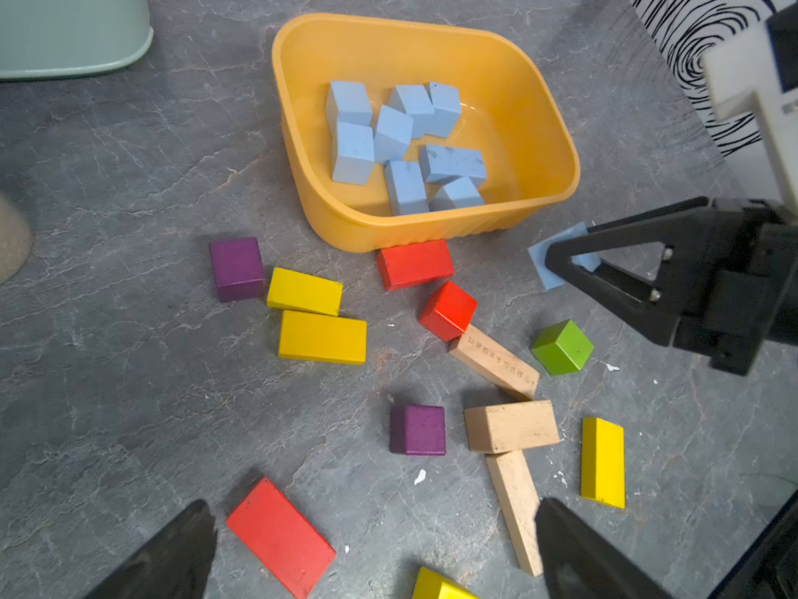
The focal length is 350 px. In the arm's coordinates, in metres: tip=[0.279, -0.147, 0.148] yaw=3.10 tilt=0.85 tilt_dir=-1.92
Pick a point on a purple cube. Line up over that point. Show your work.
Purple cube: pixel (416, 422)
Going straight down, the gripper lands at: (301, 465)
Offset right in the image: about 0.068 m
Offset up in the image: about 0.025 m
Image right, in the arm's axes = (cos(yaw), sin(yaw)) = (cos(3.10), sin(3.10)) = (-0.999, 0.042)
Image up, in the arm's axes = (-sin(yaw), cos(yaw)) = (-0.042, -0.999)
Move = offset right * image right + offset up * image up = 0.068 * (-0.999, 0.042) + 0.025 * (-0.042, -0.999) = (-0.069, -0.022) m
New position = tip + move = (0.279, -0.147) + (-0.069, -0.022) = (0.210, -0.169) m
Distance to move = sqrt((-0.069)^2 + (-0.022)^2) = 0.072 m
Lined up already (within 0.02 m)? 0.072 >= 0.02, so no
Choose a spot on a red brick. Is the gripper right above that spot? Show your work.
Red brick: pixel (271, 528)
Going straight down, the gripper lands at: (301, 465)
Offset right in the image: about -0.017 m
Offset up in the image: about -0.030 m
Image right, in the arm's axes = (cos(yaw), sin(yaw)) = (cos(3.10), sin(3.10)) = (-0.999, 0.042)
Image up, in the arm's axes = (-sin(yaw), cos(yaw)) = (-0.042, -0.999)
Move = offset right * image right + offset up * image up = -0.017 * (-0.999, 0.042) + (-0.030) * (-0.042, -0.999) = (0.018, 0.029) m
New position = tip + move = (0.279, -0.147) + (0.018, 0.029) = (0.297, -0.118) m
Distance to move = sqrt(0.018^2 + 0.029^2) = 0.034 m
Lined up (within 0.02 m)? 0.034 >= 0.02, so no
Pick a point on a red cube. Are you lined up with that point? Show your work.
Red cube: pixel (451, 308)
Going straight down, the gripper lands at: (301, 465)
Offset right in the image: about 0.100 m
Offset up in the image: about 0.101 m
Image right, in the arm's axes = (cos(yaw), sin(yaw)) = (cos(3.10), sin(3.10)) = (-0.999, 0.042)
Image up, in the arm's axes = (-sin(yaw), cos(yaw)) = (-0.042, -0.999)
Move = offset right * image right + offset up * image up = 0.100 * (-0.999, 0.042) + 0.101 * (-0.042, -0.999) = (-0.104, -0.097) m
New position = tip + move = (0.279, -0.147) + (-0.104, -0.097) = (0.175, -0.244) m
Distance to move = sqrt((-0.104)^2 + (-0.097)^2) = 0.142 m
Lined up (within 0.02 m)? 0.142 >= 0.02, so no
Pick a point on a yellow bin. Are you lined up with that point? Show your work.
Yellow bin: pixel (378, 53)
Going straight down, the gripper lands at: (301, 465)
Offset right in the image: about 0.038 m
Offset up in the image: about 0.296 m
Image right, in the arm's axes = (cos(yaw), sin(yaw)) = (cos(3.10), sin(3.10)) = (-0.999, 0.042)
Image up, in the arm's axes = (-sin(yaw), cos(yaw)) = (-0.042, -0.999)
Move = offset right * image right + offset up * image up = 0.038 * (-0.999, 0.042) + 0.296 * (-0.042, -0.999) = (-0.050, -0.294) m
New position = tip + move = (0.279, -0.147) + (-0.050, -0.294) = (0.229, -0.441) m
Distance to move = sqrt((-0.050)^2 + (-0.294)^2) = 0.298 m
Lined up (within 0.02 m)? 0.298 >= 0.02, so no
